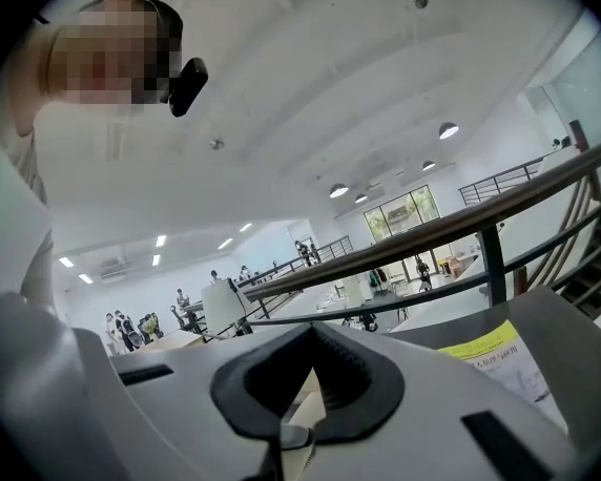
For the spot at pixel (403, 190) and the spot at pixel (308, 272), which is farther from the camera?
A. the spot at pixel (308, 272)
B. the spot at pixel (403, 190)
B
Between the spot at pixel (338, 104) and the spot at pixel (351, 197), what's closest to the camera?
A. the spot at pixel (338, 104)
B. the spot at pixel (351, 197)
A
What's the camera's distance to the spot at pixel (221, 153)?
A. 1.68 m
B. 2.90 m
B
Going by depth from the camera, is the spot at pixel (368, 155) the nearer one relative to the spot at pixel (183, 171)?
A. No
B. Yes
A
Find the distance between the spot at pixel (351, 197) and the spot at pixel (183, 171).
A. 12.38 m
B. 5.58 m
C. 8.31 m
B
Estimate how far the spot at pixel (368, 155) lies from the spot at pixel (221, 153) in the physical scene.
A. 7.20 m
B. 2.53 m
C. 12.15 m
D. 4.27 m
D
